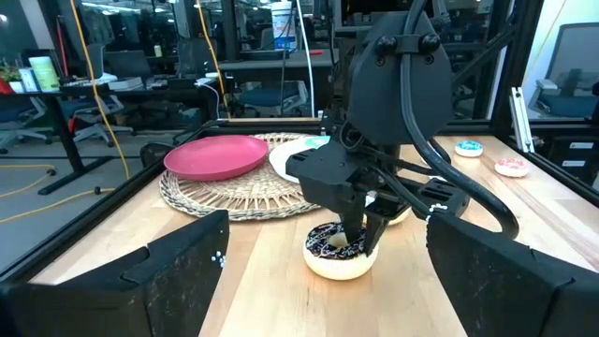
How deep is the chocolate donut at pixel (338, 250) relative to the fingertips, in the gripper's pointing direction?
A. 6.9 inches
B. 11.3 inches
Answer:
A
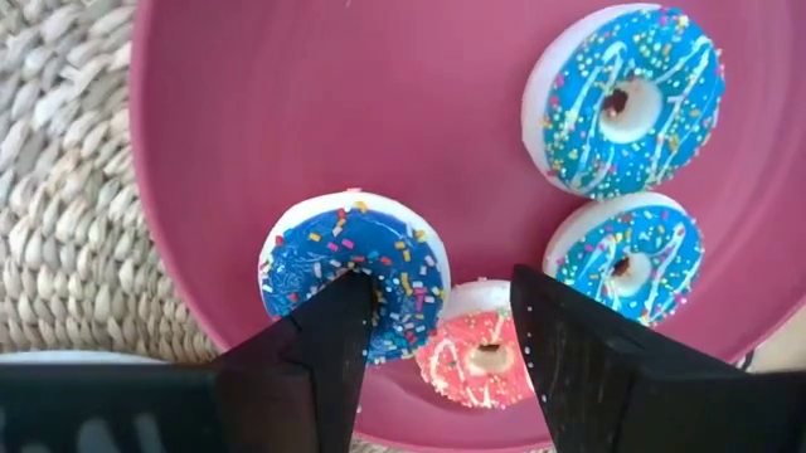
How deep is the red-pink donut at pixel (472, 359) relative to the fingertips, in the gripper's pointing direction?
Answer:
0.4 inches
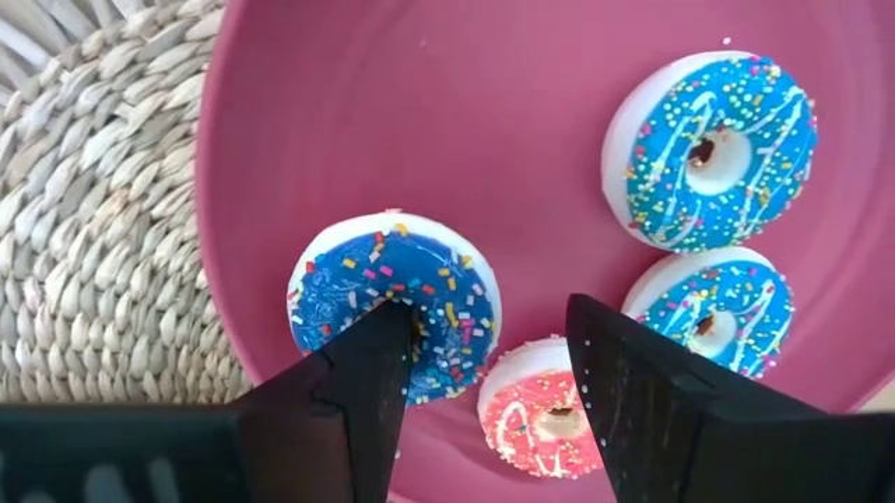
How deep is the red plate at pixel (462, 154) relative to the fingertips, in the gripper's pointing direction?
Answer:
0.7 inches
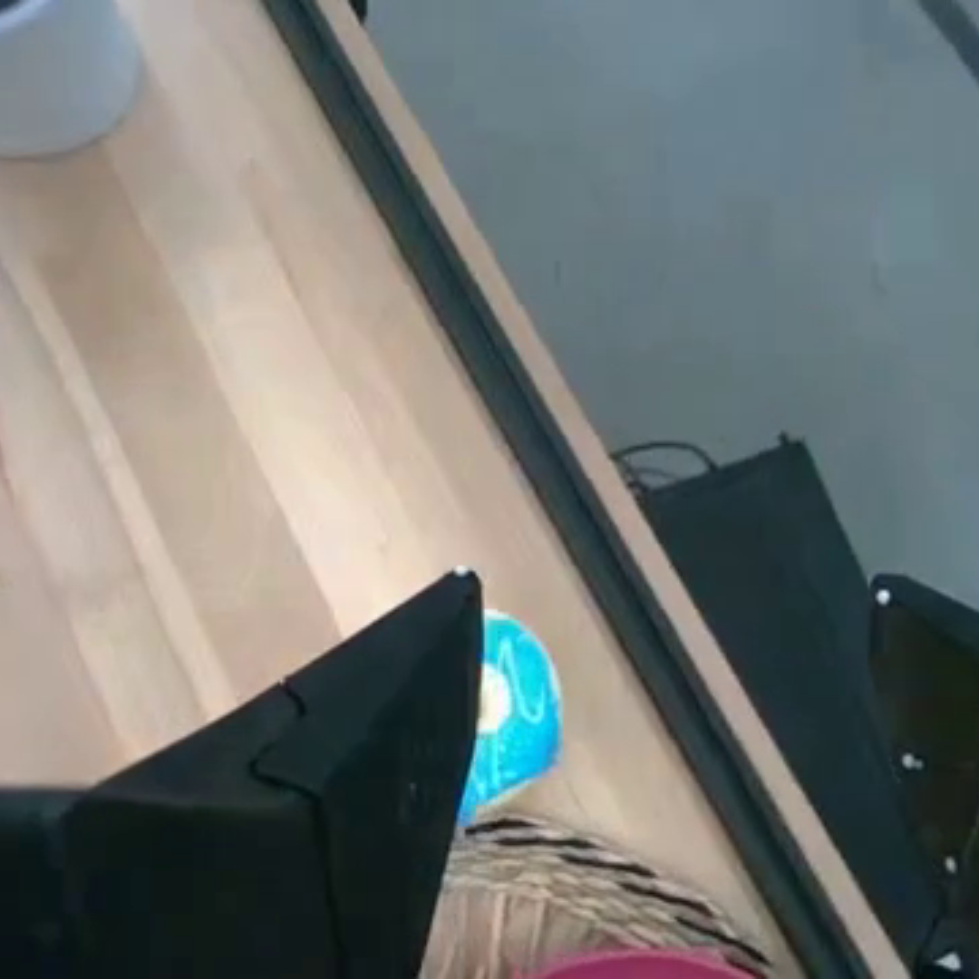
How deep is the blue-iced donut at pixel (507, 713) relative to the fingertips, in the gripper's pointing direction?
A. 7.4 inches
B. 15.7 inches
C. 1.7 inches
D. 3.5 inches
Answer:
A
